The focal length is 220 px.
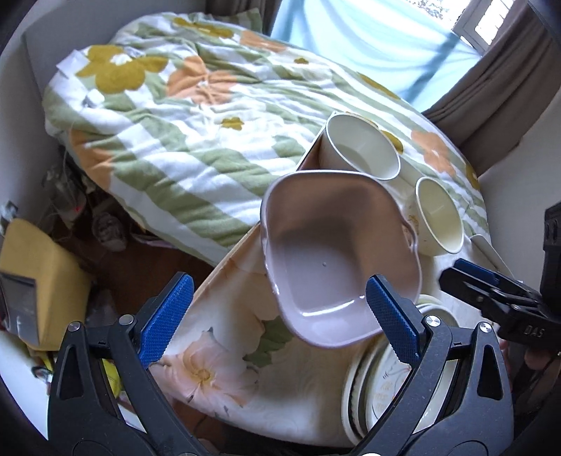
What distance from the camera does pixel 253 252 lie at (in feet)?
0.645

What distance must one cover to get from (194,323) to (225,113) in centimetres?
55.3

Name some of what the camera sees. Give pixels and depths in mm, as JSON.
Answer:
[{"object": "pink square bowl", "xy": [337, 256], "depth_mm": 225}]

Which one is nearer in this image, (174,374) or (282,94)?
(174,374)

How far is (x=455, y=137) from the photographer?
99.7 centimetres

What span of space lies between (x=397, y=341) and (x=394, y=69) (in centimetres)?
148.3

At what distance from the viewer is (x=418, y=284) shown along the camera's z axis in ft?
0.553

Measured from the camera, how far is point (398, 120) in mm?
797

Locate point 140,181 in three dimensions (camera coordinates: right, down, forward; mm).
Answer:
(-317, -81, 409)

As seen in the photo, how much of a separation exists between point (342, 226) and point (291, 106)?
0.528 metres

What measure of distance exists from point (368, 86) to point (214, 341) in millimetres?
1108

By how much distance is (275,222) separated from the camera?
0.647 feet

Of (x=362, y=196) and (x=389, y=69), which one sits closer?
(x=362, y=196)

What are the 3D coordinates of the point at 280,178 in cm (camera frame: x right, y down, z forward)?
(0.0, -3.1, 17.2)

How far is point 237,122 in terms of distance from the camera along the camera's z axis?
538mm

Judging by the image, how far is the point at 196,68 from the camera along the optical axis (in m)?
0.565

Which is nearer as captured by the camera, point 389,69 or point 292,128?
point 292,128

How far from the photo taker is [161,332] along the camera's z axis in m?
0.067
